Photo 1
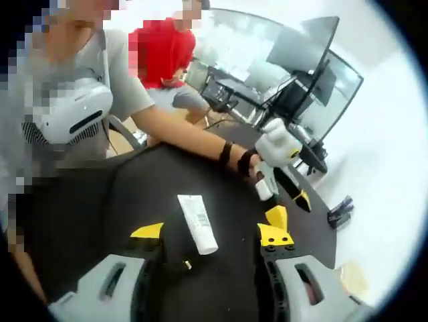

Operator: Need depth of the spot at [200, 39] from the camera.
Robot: 254.3 cm
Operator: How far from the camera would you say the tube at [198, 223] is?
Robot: 19.4 cm
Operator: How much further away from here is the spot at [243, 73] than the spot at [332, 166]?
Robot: 113.5 cm
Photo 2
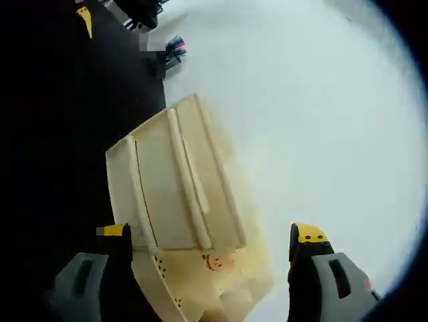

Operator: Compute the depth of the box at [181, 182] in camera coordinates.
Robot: 11.2 cm
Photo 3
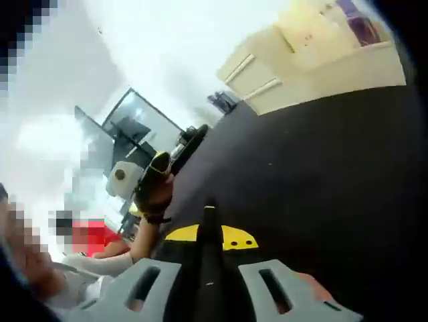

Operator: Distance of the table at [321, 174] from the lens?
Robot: 10.2 cm
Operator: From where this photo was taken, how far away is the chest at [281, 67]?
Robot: 18.6 cm
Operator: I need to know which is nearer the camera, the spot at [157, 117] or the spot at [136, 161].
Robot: The spot at [136, 161]
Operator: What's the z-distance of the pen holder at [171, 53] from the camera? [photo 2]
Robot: 36.3 cm
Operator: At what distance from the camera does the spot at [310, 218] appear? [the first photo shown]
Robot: 37.2 cm
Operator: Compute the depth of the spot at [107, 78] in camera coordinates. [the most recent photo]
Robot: 153.0 cm
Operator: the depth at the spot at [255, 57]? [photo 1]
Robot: 209.9 cm
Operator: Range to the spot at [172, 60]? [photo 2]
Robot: 38.3 cm
